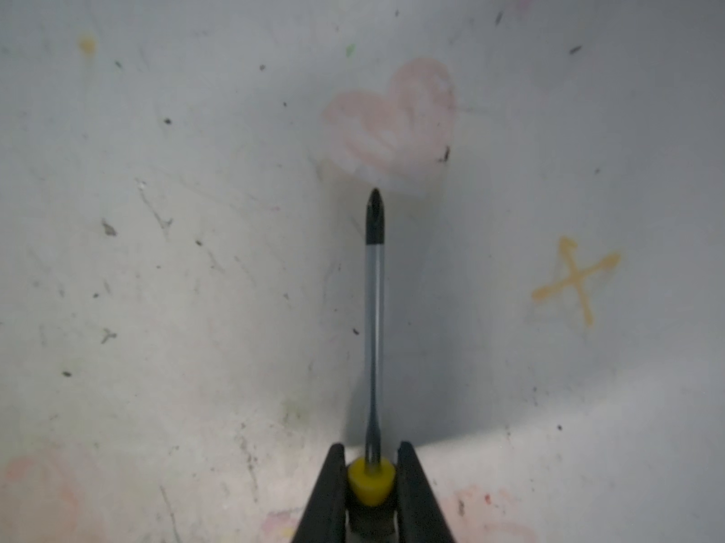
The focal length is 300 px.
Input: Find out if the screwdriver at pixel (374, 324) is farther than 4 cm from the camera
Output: yes
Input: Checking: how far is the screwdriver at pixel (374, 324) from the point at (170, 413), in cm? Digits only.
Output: 7.5
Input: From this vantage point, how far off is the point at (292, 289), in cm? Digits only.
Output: 9.4
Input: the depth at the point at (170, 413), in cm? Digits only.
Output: 10.1
